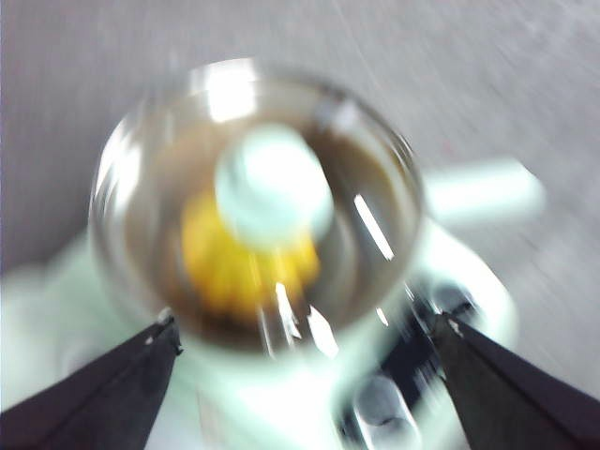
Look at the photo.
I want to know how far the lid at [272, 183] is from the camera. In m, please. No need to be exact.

Depth: 0.16 m.

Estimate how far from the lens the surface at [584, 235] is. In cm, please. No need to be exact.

It's roughly 38 cm from the lens.

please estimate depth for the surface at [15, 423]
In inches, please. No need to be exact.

It's about 3 in away.

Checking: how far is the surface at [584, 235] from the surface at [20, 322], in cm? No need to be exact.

roughly 43 cm

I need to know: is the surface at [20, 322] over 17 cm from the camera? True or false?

true

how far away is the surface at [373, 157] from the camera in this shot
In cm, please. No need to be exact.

Roughly 22 cm from the viewpoint.

